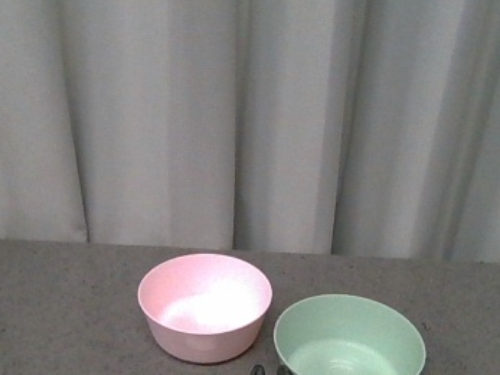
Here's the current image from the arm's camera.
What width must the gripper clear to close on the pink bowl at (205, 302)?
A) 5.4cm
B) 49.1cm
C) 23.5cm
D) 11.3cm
D)

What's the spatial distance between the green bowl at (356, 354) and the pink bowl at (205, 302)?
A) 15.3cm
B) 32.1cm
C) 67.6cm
A)

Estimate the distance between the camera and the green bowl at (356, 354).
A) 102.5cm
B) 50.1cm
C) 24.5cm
B)

